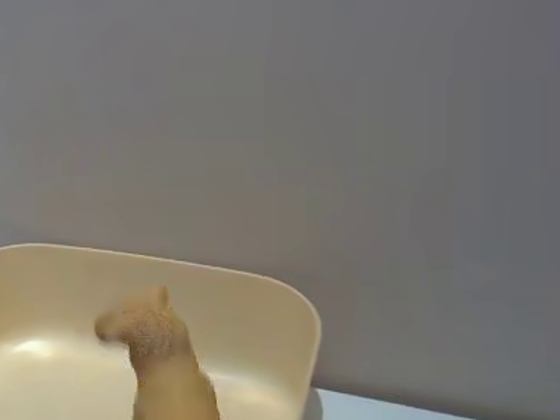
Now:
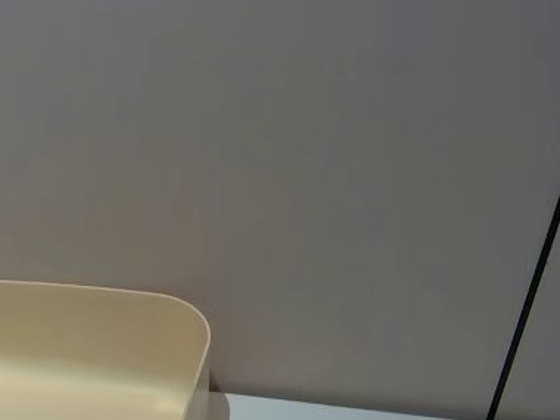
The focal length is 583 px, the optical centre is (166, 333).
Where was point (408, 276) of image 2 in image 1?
[557, 275]
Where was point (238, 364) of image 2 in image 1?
[334, 358]
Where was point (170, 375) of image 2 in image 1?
[260, 364]
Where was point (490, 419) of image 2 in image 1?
out of view
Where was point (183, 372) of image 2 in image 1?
[276, 362]
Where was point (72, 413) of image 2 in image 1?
hidden
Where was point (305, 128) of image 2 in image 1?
[468, 96]
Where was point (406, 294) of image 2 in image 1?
[549, 295]
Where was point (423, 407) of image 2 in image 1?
out of view
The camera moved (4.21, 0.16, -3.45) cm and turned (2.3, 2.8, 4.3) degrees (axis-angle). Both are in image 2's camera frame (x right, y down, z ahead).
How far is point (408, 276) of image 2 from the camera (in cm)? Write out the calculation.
In image 1: (557, 275)
Lens distortion: small
With the camera's turn undone = (557, 275) rotated by (-2.3, -2.8, -4.3) degrees = (511, 273)
Disparity in x = 511 - 408 = 103 px
Pixels from centre = 511 - 166 = 345 px
Depth = (focal length · move right - pixels from centre · move ahead) / disparity = (583 · 4.21 - 345 · (-3.45)) / 103 = (2454.43 - (-1190.25)) / 103 = 3644.68 / 103 = 35.4 cm
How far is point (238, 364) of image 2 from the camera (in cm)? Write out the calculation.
In image 1: (334, 358)
Lens distortion: small
With the camera's turn undone = (334, 358) rotated by (-2.3, -2.8, -4.3) degrees = (306, 370)
Disparity in x = 306 - 238 = 68 px
Pixels from centre = 306 - 166 = 140 px
Depth = (focal length · move right - pixels from centre · move ahead) / disparity = (583 · 4.21 - 140 · (-3.45)) / 68 = (2454.43 - (-483)) / 68 = 2937.43 / 68 = 43.2 cm
